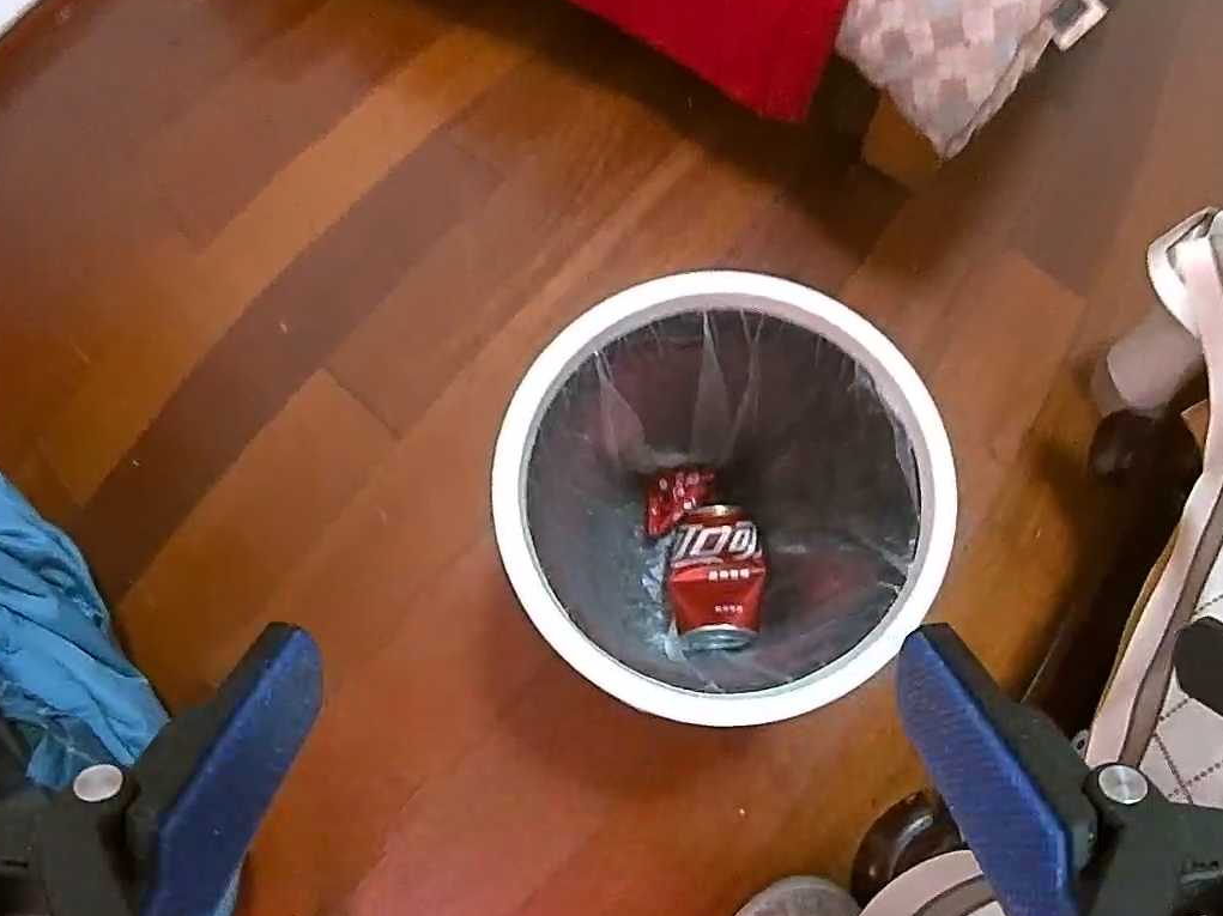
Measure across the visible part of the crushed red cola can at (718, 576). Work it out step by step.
Actual span ≈ 7.7 cm
Endpoints: (666, 576), (766, 576)
Span in pixels = 766 − 666 = 100 px
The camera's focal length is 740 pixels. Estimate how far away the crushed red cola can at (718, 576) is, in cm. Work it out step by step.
Depth = focal length × actual span / span in pixels = 740 × 7.7 / 100 = 57.0 cm
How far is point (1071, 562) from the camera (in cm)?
59.4
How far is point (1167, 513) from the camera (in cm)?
53.2
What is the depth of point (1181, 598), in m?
0.328
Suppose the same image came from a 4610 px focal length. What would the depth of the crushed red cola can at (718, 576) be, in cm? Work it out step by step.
Depth = focal length × actual span / span in pixels = 4610 × 7.7 / 100 = 355.0 cm
